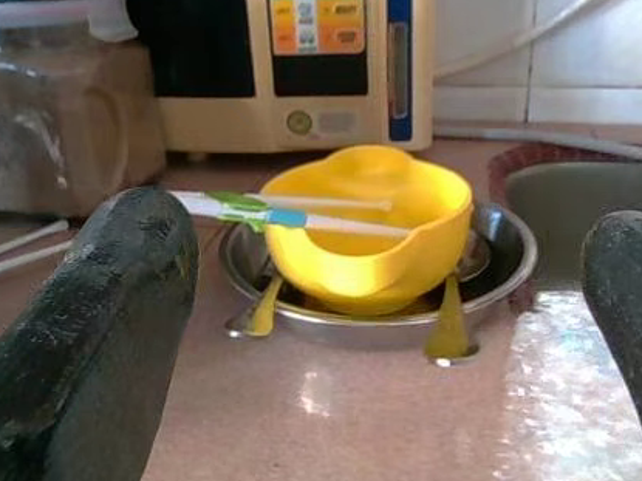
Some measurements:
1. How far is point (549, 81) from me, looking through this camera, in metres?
About 0.597 metres
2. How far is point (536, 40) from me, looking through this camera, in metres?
About 0.582 metres
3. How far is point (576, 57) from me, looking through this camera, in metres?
About 0.583 metres
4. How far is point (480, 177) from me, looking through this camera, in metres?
About 0.487 metres
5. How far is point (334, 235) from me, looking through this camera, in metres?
About 0.291 metres
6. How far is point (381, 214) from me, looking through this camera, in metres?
About 0.362 metres
